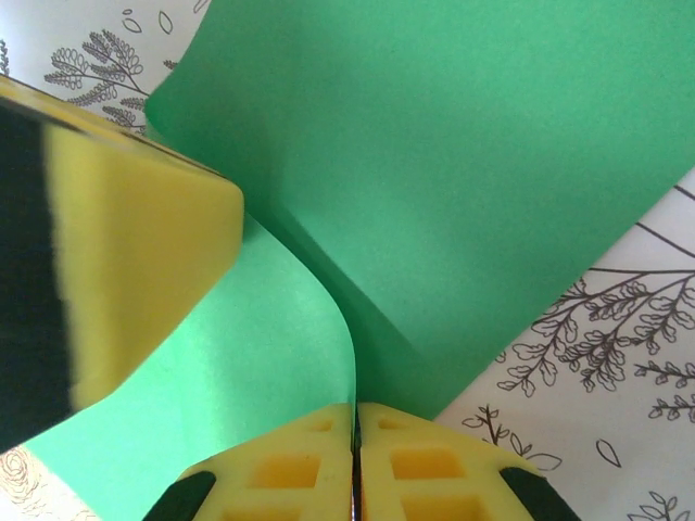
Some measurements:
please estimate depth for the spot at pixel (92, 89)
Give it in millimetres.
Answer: 109
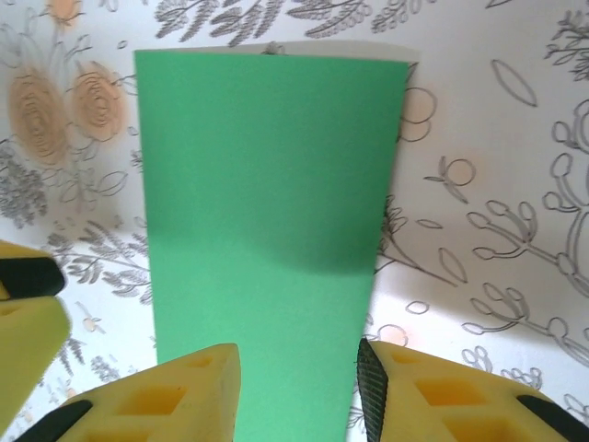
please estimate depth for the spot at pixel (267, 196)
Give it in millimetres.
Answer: 117
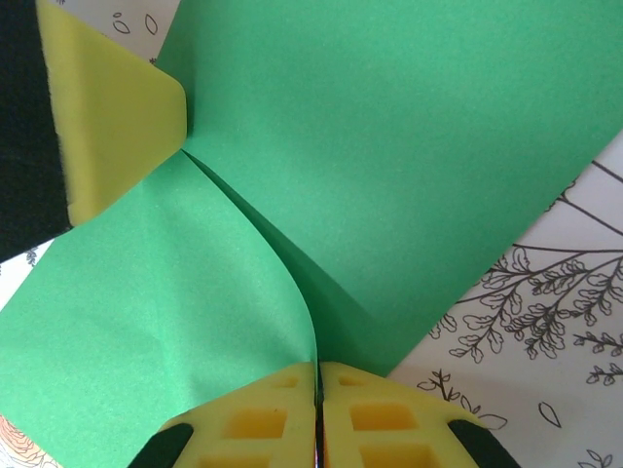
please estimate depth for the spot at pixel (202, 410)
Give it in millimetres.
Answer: 67
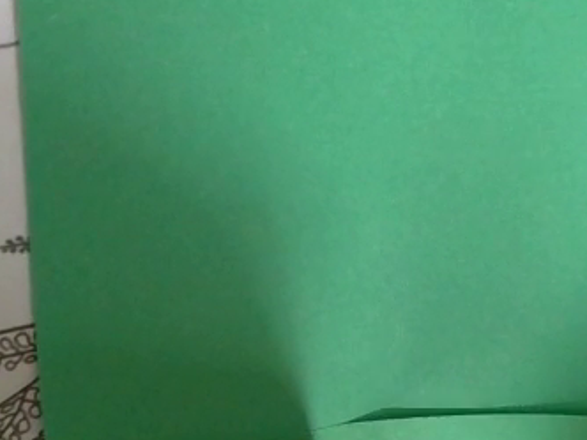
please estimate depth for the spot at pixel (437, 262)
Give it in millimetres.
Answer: 97
